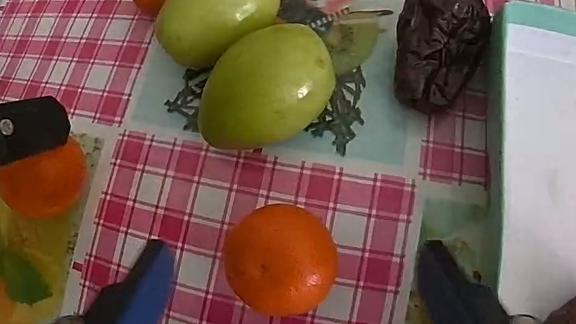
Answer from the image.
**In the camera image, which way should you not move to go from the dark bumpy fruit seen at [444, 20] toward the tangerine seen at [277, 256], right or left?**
Right

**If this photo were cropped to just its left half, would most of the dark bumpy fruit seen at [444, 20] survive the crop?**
No

